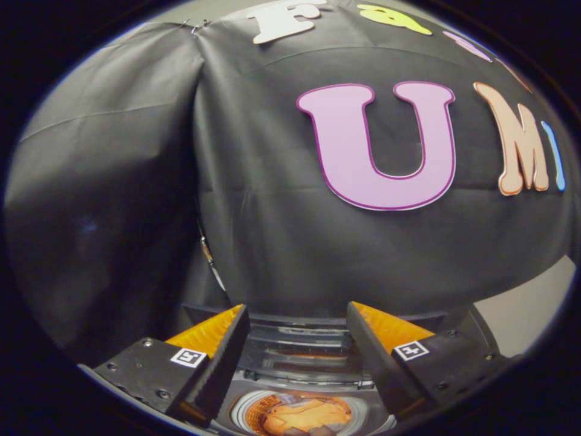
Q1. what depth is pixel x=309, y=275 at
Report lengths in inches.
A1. The depth is 16.2 in.

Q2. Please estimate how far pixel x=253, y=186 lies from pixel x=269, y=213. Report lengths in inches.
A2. The distance is about 2.8 in.

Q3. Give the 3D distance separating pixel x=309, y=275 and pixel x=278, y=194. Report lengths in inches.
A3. Close to 8.1 in.

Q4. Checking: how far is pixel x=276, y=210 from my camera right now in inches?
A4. 15.9 in from the camera.

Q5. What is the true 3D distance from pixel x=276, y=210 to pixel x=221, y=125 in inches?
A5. Approximately 9.3 in.

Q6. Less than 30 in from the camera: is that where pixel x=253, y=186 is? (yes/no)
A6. Yes

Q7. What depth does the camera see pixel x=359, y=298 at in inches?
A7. Depth: 15.0 in.

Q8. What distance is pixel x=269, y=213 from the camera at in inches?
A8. About 16.0 in.

